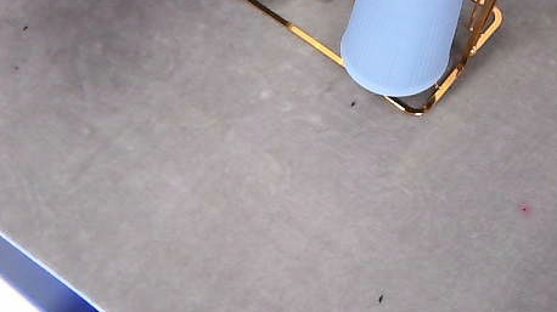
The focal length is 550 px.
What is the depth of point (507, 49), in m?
0.47
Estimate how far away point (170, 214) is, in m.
0.43
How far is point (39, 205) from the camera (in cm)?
43.9
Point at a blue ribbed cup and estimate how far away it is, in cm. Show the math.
Position in the image: (397, 43)
Endpoints: (356, 1), (456, 23)
Size in the image = √((456 - 356)² + (23 - 1)²) = 102 px
Physical size ≈ 6.7 cm
Depth = focal length · physical size / size in the image = 550 · 6.7 / 102 = 36.1 cm
